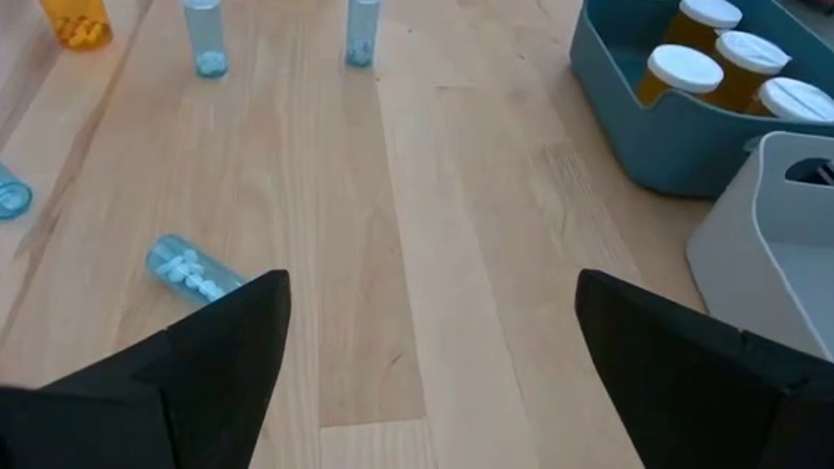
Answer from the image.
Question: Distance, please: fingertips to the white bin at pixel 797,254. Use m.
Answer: 0.314

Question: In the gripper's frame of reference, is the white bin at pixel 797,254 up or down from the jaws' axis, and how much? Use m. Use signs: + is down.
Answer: 0.078

